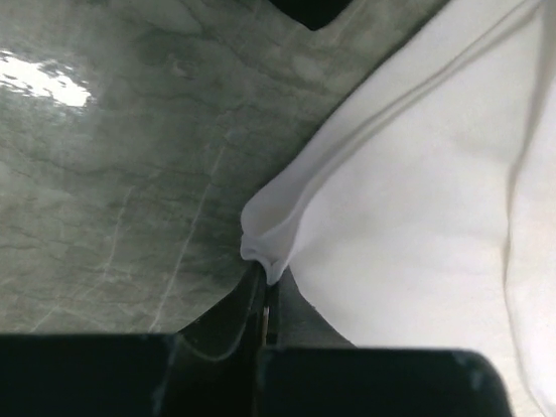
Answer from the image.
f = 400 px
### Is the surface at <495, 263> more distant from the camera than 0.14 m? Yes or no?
yes

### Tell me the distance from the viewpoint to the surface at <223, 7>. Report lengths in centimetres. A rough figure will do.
10 cm

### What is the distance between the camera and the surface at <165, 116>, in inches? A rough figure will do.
4 in

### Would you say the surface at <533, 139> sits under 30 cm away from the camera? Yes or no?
yes

